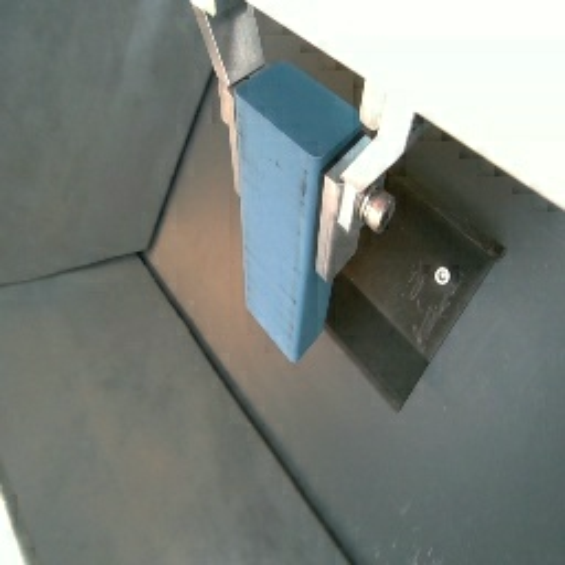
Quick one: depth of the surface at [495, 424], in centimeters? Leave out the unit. 24.6
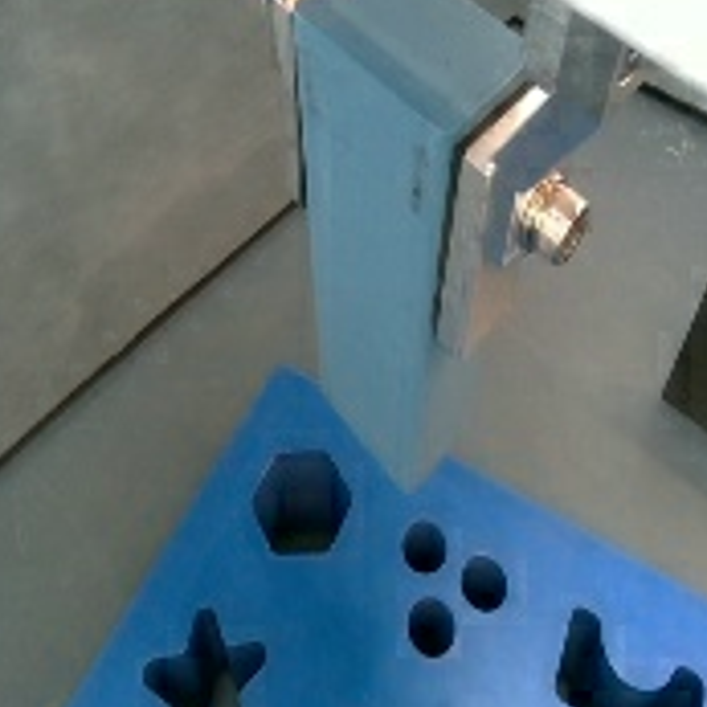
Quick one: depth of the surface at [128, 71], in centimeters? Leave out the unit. 39.0
